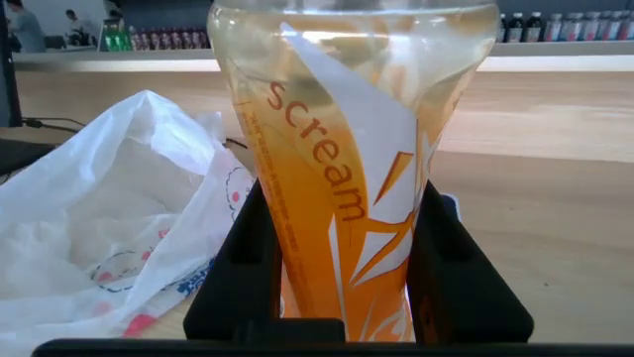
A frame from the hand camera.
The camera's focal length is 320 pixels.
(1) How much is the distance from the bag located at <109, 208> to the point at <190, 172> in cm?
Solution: About 10.5 cm
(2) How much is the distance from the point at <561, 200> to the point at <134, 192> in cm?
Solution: About 56.1 cm
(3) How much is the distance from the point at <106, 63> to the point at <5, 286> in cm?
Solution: About 42.2 cm
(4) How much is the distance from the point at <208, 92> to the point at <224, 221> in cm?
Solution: About 37.3 cm
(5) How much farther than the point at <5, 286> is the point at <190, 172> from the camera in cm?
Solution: About 13.3 cm
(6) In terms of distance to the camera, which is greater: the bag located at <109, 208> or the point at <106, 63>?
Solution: The point at <106, 63>
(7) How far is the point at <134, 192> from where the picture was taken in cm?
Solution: About 41.9 cm
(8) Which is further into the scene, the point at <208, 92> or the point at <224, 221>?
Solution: The point at <208, 92>
